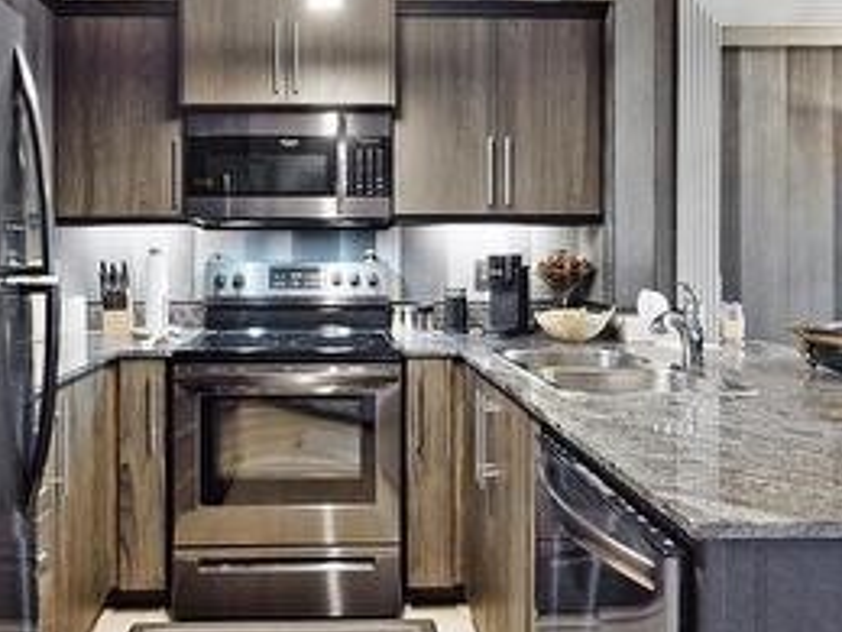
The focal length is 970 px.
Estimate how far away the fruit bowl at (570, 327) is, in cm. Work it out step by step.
Edge pixels: (536, 324), (615, 324)
True size ≈ 27.4 cm
Size in pixels = 615 - 536 = 79 px
Distance from the camera = focal length * true size / size in pixels = 970 * 27.4 / 79 = 336.4 cm
